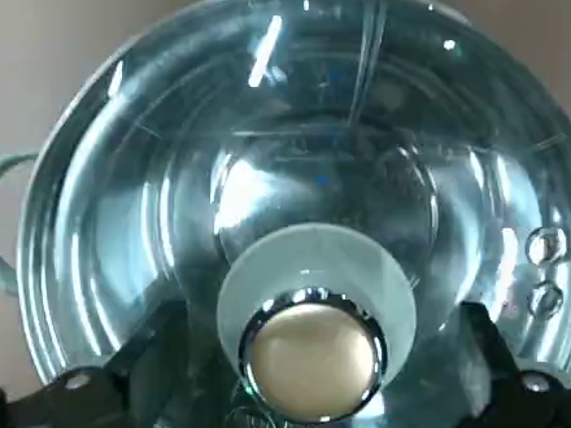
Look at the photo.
(1) In the real world, how wide is the knob (centimetres)? Leave out the unit.
Solution: 5.7
